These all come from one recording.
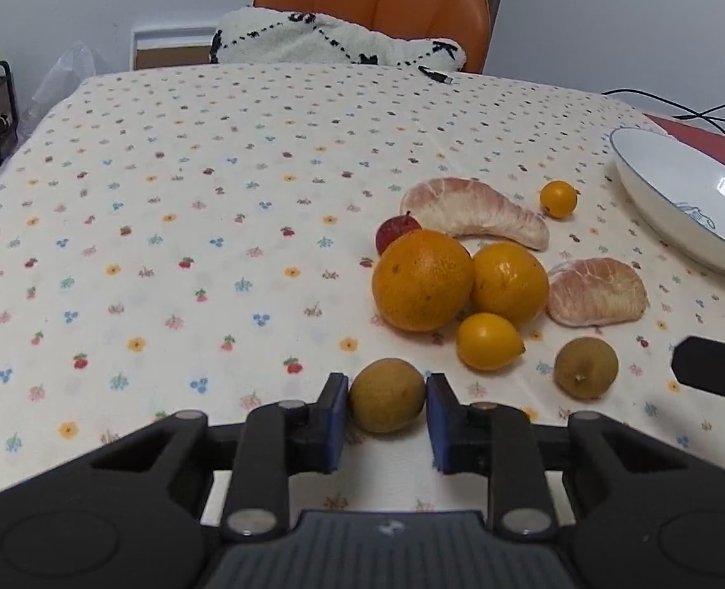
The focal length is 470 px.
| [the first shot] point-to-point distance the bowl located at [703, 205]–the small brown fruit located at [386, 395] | 39.1 centimeters |
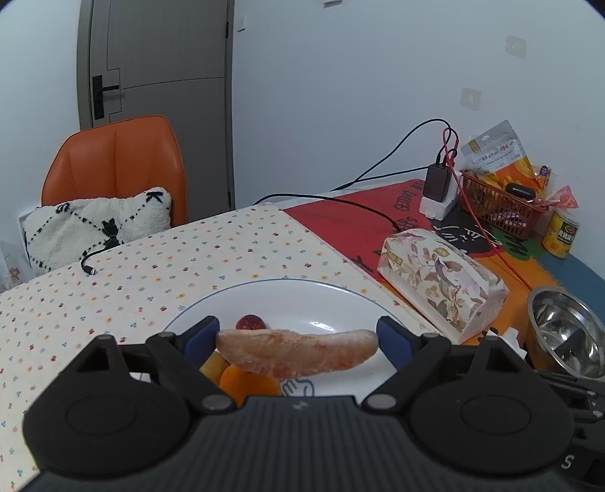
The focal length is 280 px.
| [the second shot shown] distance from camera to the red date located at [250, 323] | 23.0 centimeters |
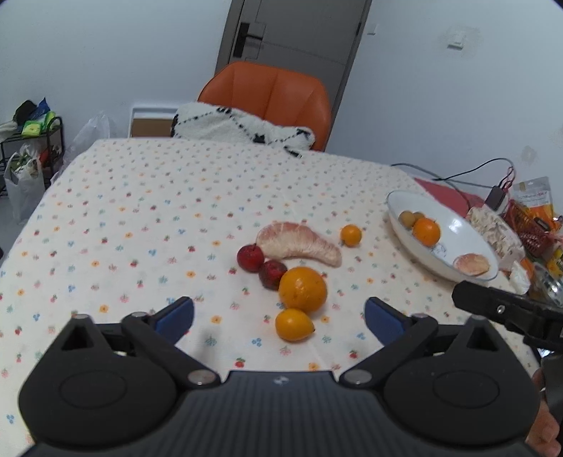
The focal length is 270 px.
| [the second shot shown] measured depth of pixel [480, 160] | 52.8 centimeters |
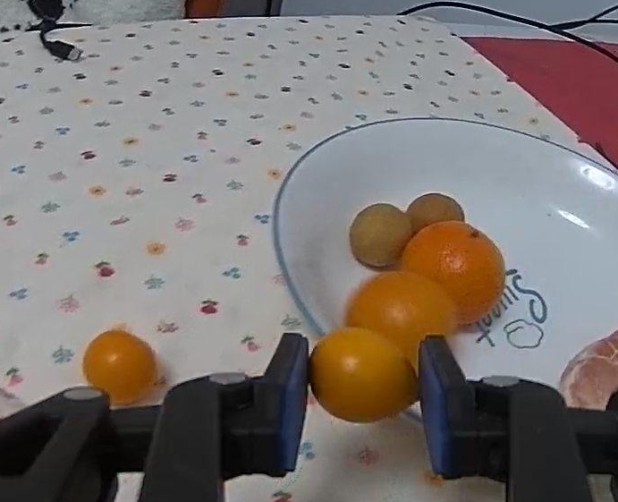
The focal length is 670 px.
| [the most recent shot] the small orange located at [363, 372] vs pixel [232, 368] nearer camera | the small orange located at [363, 372] |
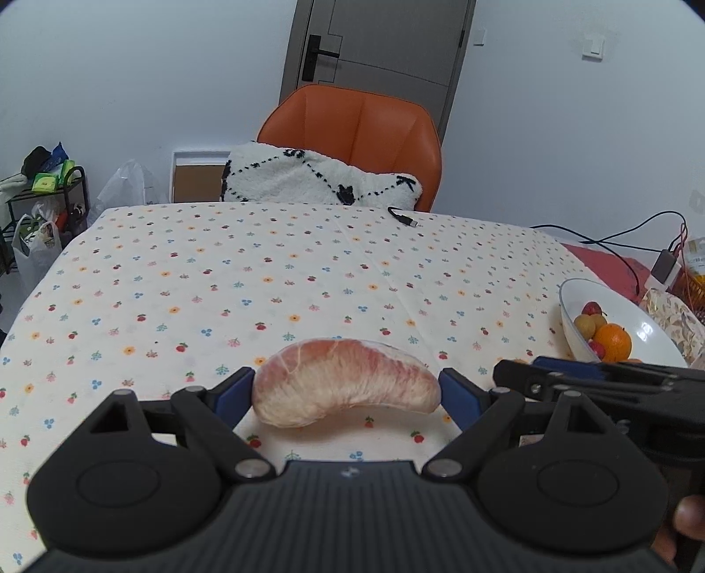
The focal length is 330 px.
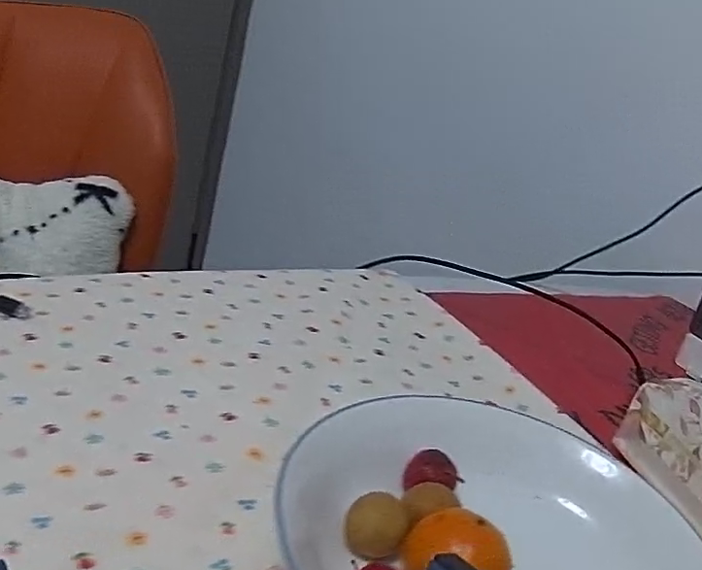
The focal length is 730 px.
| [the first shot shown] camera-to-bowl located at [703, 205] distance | 35.2 centimeters |
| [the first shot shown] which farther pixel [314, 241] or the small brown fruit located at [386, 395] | pixel [314, 241] |
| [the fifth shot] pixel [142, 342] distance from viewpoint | 18.5 centimeters |
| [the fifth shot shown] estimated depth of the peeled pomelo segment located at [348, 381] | 13.9 centimeters |
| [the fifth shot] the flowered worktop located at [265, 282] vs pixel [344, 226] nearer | the flowered worktop located at [265, 282] |
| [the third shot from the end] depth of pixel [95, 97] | 37.3 centimeters |
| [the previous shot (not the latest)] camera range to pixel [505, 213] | 125.7 centimeters |
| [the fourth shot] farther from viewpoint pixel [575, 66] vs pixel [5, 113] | pixel [575, 66] |
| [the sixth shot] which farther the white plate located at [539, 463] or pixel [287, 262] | pixel [287, 262] |
